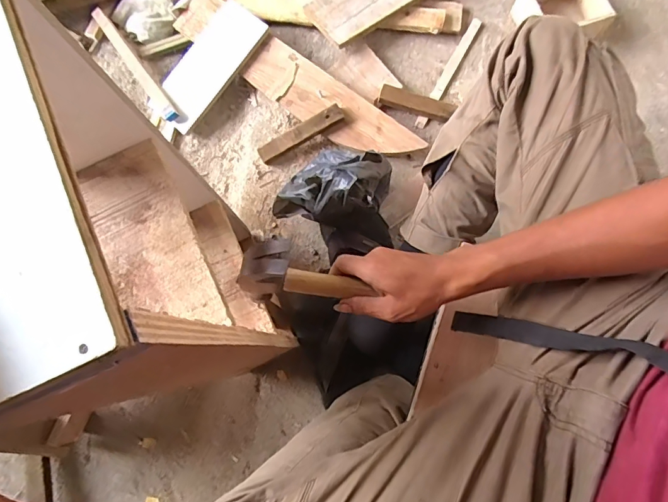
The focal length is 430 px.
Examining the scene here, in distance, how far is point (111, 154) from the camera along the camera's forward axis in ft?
1.32

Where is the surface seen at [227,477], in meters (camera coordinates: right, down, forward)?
(-0.174, 0.372, 0.705)

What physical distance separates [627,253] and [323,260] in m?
0.49

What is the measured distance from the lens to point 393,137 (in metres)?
0.79

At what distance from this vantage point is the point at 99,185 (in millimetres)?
402

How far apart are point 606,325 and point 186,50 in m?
0.87

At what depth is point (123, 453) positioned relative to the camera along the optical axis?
716mm

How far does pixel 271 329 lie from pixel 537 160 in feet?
1.25

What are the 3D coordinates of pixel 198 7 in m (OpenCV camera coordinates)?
(-0.274, -0.494, 0.871)

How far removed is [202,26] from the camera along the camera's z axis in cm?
86.9

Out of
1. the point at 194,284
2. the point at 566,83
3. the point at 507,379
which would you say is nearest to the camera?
the point at 194,284

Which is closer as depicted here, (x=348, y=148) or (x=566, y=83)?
(x=566, y=83)

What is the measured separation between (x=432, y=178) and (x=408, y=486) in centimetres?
37.0

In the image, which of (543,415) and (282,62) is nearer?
(543,415)

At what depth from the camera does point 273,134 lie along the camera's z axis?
0.83m

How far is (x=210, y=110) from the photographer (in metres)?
0.85

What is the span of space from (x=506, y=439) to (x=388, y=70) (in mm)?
699

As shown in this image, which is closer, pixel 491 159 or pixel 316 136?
pixel 491 159

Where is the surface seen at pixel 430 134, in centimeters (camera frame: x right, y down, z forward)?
(18.6, -22.4, 82.7)

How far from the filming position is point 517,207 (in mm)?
510

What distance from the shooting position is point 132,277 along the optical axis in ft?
1.24

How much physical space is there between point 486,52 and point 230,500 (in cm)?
87.5

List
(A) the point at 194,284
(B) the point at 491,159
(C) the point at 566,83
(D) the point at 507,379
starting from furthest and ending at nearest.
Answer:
(B) the point at 491,159
(C) the point at 566,83
(D) the point at 507,379
(A) the point at 194,284
